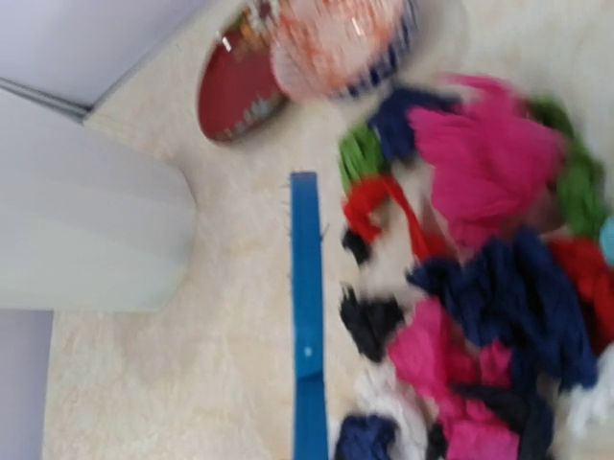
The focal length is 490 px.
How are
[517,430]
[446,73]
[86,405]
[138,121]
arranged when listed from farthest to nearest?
1. [138,121]
2. [86,405]
3. [446,73]
4. [517,430]

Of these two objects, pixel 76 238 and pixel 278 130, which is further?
pixel 278 130

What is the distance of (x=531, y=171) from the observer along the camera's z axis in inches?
8.77

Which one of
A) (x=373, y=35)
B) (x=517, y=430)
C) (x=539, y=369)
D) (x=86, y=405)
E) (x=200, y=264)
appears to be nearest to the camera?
(x=517, y=430)

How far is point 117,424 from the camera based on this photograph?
0.517m

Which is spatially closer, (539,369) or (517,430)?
(517,430)

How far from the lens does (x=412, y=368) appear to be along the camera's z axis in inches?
9.73

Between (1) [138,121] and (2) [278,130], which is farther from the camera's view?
(1) [138,121]

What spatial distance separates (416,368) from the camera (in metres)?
0.244

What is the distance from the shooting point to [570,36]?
24.7 centimetres

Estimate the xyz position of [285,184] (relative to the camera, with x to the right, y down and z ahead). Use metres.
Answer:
(-0.014, -0.037, 0.397)

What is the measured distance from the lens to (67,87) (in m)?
0.796

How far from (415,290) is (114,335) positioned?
0.413 metres

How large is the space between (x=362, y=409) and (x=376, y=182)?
14.3cm

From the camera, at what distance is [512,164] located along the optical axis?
231mm

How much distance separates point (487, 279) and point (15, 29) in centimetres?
73.9

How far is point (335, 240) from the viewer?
1.136ft

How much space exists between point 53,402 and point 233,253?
0.474 metres

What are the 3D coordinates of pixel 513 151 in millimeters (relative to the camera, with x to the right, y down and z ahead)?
(105, -39, 230)

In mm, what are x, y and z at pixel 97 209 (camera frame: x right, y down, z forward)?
(-174, -18, 397)

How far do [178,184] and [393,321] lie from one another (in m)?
0.293

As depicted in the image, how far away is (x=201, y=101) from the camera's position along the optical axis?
49.1 centimetres

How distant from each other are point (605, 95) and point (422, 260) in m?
0.133
